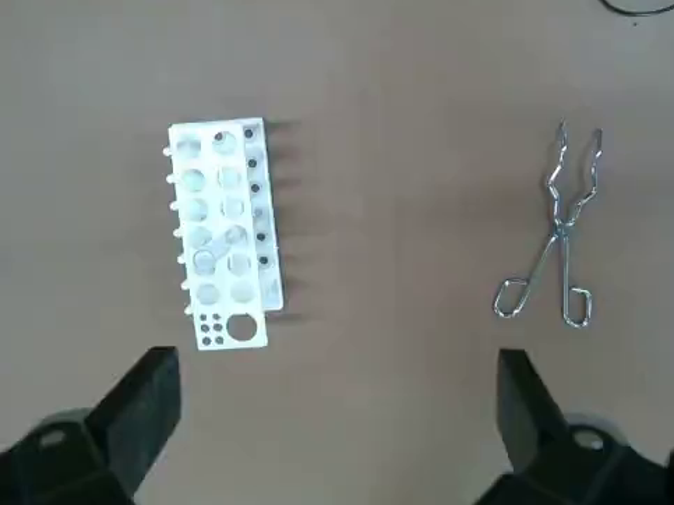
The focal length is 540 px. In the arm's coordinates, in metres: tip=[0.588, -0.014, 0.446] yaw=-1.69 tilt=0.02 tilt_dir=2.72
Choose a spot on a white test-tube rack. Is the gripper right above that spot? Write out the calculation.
White test-tube rack: pixel (223, 236)
Where the gripper would land: (372, 167)
Error right in the picture ≈ -0.141 m
Error up in the picture ≈ -0.054 m
Picture right, in the arm's axes = (cos(yaw), sin(yaw)) = (cos(-1.69), sin(-1.69)) = (-0.119, -0.993)
Picture up, in the arm's axes = (-sin(yaw), cos(yaw)) = (0.993, -0.119)
Move = error right × picture right + error up × picture up = -0.141 × (-0.119, -0.993) + (-0.054) × (0.993, -0.119) = (-0.037, 0.146) m
Goal = tip + move = (0.588, -0.014) + (-0.037, 0.146) = (0.551, 0.132) m
Length of the move = √((-0.037)² + 0.146²) = 0.151 m
Lined up (within 0.02 m)? 0.151 ≥ 0.02, so no
